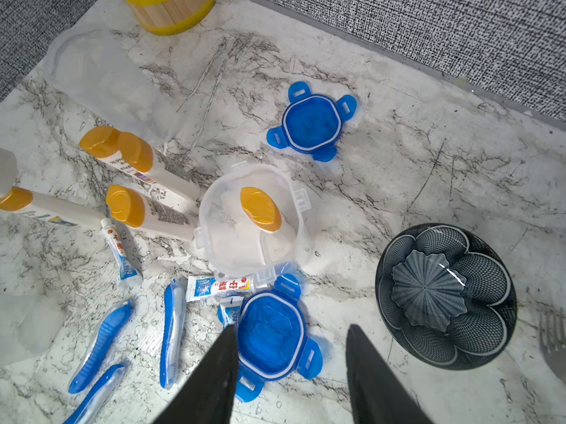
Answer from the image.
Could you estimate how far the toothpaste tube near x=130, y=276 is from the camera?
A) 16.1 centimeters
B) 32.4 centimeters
B) 32.4 centimeters
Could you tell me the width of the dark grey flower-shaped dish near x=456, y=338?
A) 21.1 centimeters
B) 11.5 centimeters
B) 11.5 centimeters
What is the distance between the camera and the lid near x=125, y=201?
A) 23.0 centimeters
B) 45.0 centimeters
A) 23.0 centimeters
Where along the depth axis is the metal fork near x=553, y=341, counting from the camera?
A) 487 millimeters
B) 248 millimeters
B) 248 millimeters
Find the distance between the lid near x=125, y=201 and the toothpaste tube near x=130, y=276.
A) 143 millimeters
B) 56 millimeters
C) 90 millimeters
A) 143 millimeters
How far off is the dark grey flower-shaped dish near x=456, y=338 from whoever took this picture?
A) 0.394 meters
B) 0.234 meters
B) 0.234 meters
